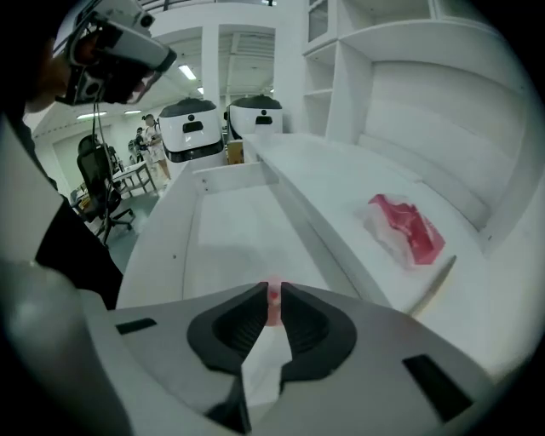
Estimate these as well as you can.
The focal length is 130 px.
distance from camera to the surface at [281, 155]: 30.9 centimetres
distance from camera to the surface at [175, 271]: 17.4 centimetres
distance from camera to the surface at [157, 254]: 14.1 centimetres
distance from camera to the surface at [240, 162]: 99.7 centimetres
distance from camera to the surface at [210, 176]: 37.0 centimetres
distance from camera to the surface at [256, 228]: 29.4 centimetres
